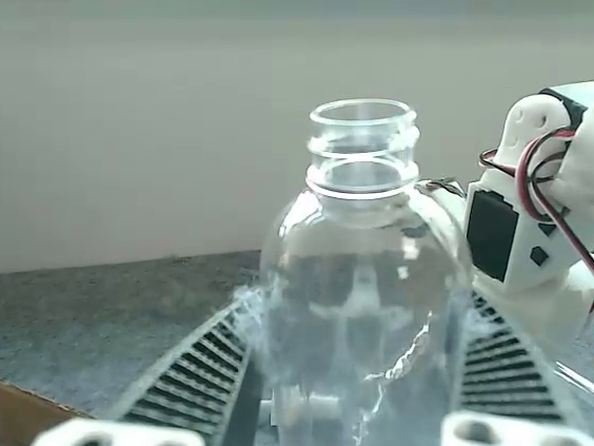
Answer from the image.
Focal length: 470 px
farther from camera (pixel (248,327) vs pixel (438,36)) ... pixel (438,36)
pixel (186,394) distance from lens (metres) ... 0.092
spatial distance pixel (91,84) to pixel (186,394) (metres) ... 0.367
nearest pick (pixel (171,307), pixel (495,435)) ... pixel (495,435)
